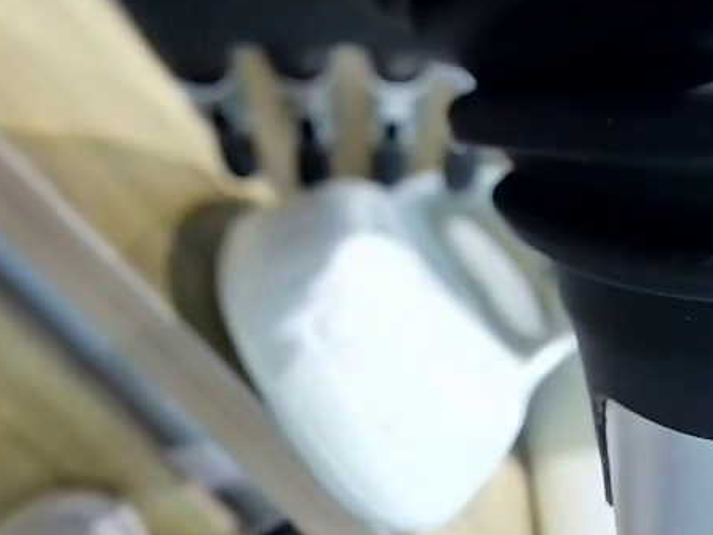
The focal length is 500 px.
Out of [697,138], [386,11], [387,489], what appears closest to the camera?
[697,138]

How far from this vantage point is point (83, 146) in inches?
5.46

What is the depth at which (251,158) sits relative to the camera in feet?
0.543

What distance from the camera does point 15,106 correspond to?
12.8 cm

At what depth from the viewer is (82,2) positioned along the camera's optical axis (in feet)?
0.505

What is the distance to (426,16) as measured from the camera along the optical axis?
0.069m

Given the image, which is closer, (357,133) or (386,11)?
(386,11)

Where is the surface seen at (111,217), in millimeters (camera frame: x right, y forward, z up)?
(-65, 136, 13)

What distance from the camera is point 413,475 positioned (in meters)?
0.143

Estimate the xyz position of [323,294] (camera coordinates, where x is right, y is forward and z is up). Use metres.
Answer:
(-0.009, 0.142, -0.008)

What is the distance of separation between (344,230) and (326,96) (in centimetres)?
4.3

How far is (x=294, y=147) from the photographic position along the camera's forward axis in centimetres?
16.5

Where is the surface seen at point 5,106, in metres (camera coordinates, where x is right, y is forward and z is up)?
(-0.085, 0.126, 0.039)

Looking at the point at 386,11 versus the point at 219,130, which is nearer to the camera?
the point at 386,11

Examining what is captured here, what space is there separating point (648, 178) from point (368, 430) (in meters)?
0.101

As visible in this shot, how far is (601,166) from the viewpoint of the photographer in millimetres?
61

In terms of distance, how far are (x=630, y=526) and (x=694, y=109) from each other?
86 millimetres

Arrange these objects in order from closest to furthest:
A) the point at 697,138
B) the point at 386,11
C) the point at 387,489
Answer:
the point at 697,138
the point at 386,11
the point at 387,489

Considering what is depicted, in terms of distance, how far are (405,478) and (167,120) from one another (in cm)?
13.3

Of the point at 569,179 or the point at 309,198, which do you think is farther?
the point at 309,198

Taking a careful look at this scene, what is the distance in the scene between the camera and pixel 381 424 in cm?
14.0

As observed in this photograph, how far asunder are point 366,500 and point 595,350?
8.3cm

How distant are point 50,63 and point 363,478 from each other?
0.463 ft
